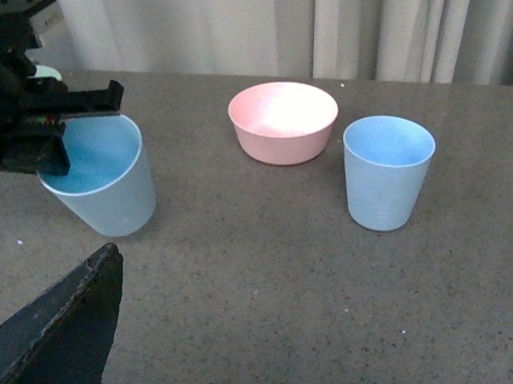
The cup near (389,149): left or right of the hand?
Right, no doubt.

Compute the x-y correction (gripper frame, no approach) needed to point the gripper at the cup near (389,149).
It's 9.4 cm to the right and 16.2 cm down.

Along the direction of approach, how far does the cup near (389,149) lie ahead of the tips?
Roughly 31.8 cm ahead of the tips.

